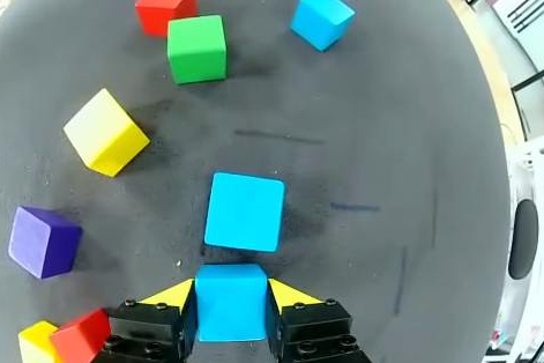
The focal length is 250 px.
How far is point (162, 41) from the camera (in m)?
0.137
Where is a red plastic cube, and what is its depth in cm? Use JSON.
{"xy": [76, 341], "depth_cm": 8.5}
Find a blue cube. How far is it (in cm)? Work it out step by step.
Position in the image: (246, 202)
Opposite edges: (210, 208), (281, 217)
Span in pixels = √((281 - 210)² + (217 - 208)²) = 72 px
Actual span ≈ 2.9 cm
Depth = focal length × actual span / span in pixels = 250 × 2.9 / 72 = 10.1 cm
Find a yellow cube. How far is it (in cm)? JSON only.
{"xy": [102, 133], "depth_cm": 9.8}
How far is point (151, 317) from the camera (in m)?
0.064
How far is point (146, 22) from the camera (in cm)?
12.4
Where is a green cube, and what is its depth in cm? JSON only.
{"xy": [198, 46], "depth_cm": 10.7}
